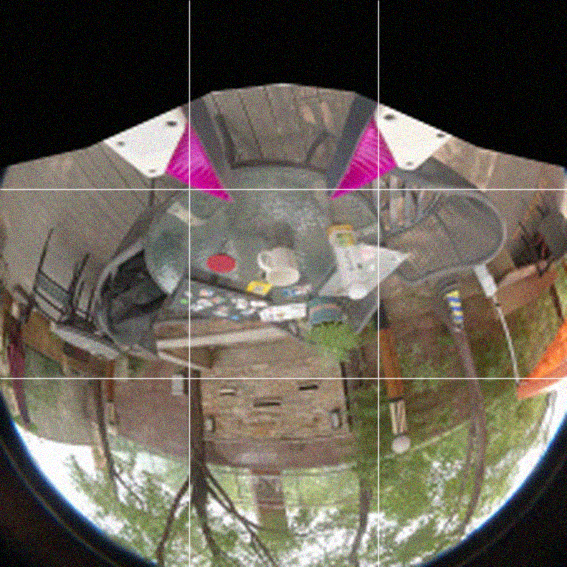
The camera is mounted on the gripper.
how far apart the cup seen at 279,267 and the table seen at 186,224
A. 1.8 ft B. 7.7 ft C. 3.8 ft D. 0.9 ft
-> D
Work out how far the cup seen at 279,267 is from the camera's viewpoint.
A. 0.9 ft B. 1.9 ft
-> B
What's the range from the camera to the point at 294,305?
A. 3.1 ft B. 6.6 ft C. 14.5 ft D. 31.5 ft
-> A
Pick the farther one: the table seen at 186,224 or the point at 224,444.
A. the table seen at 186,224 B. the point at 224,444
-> B
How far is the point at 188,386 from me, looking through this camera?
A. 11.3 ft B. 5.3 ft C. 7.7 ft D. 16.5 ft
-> A
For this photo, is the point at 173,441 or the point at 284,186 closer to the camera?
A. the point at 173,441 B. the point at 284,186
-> B
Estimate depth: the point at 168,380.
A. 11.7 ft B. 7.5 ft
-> A
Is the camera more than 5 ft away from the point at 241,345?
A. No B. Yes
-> B
